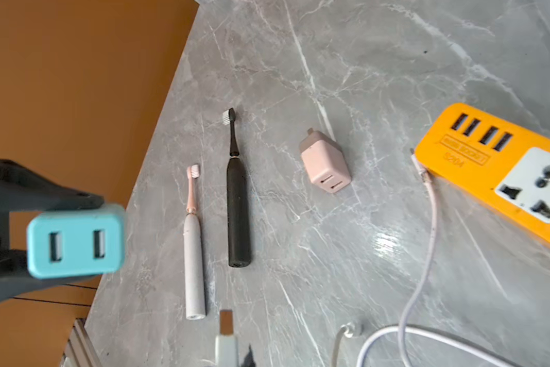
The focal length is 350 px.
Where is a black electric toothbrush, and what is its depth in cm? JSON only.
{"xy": [237, 205], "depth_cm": 42.9}
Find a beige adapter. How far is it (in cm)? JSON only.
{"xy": [323, 159], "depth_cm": 32.1}
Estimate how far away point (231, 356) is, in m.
0.10
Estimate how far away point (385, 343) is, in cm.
27.6
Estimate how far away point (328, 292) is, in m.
0.33
